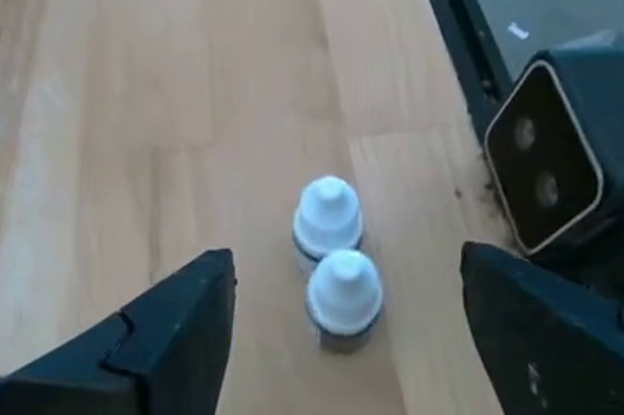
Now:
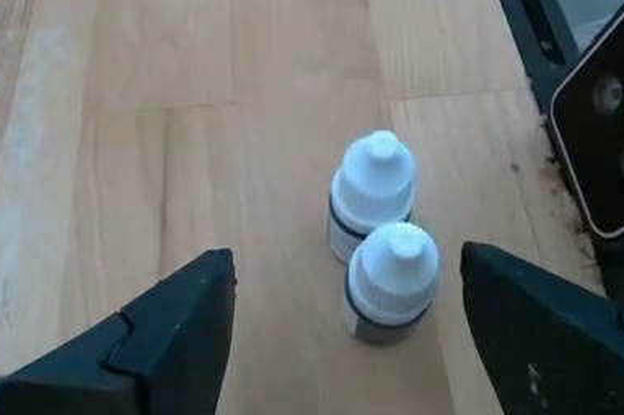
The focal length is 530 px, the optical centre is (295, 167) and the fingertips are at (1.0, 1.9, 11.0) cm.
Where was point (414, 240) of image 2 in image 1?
[354, 265]
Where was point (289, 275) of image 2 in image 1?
[264, 293]
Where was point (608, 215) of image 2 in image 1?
[529, 234]
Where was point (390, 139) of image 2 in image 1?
[335, 182]
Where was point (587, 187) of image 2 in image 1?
[514, 211]
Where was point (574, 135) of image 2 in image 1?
[501, 167]
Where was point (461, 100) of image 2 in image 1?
[412, 135]
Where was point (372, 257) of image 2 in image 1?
[321, 280]
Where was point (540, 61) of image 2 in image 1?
[481, 97]
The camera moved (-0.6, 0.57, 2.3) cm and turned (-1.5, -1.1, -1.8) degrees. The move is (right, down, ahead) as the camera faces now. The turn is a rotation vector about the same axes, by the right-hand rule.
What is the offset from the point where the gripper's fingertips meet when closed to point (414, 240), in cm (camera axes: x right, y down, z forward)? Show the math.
In image 1: (354, 265)
Lens distortion: small
Without the rotation = (354, 265) rotated by (1.5, 1.1, 1.8) degrees = (361, 253)
Shift in x = 361 - 414 = -53 px
Pixels from centre = 361 - 295 = 66 px
Depth = (focal length * move right - pixels from centre * move ahead) / shift = (530 * (-0.6) - 66 * 2.3) / (-53) = (-318 - 151.8) / (-53) = -469.8 / (-53) = 8.9 cm
Right of the camera = (x - centre x) * depth / focal length = (414 - 295) * 8.9 / 530 = 2.0 cm
Down from the camera = (y - centre y) * depth / focal length = (240 - 167) * 8.9 / 530 = 1.2 cm
Offset = (right, down, depth) - fingertips = (2.0, 1.2, 8.9) - (1.0, 1.9, 11.0) = (1.0, -0.7, -2.1) cm
Is that point where the fingertips would close? maybe
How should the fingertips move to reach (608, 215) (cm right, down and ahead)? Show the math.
In image 1: (529, 234)
Lens distortion: small
Without the rotation = (529, 234) rotated by (1.5, 1.1, 1.8) degrees = (538, 228)
Shift in x = 538 - 608 = -70 px
Pixels from centre = 538 - 295 = 243 px
Depth = (focal length * move right - pixels from centre * move ahead) / shift = (530 * (-0.6) - 243 * 2.3) / (-70) = (-318 - 558.9) / (-70) = -876.9 / (-70) = 12.5 cm
Right of the camera = (x - centre x) * depth / focal length = (608 - 295) * 12.5 / 530 = 7.4 cm
Down from the camera = (y - centre y) * depth / focal length = (215 - 167) * 12.5 / 530 = 1.1 cm
Offset = (right, down, depth) - fingertips = (7.4, 1.1, 12.5) - (1.0, 1.9, 11.0) = (6.4, -0.8, 1.5) cm
Is that point where the fingertips would close? no
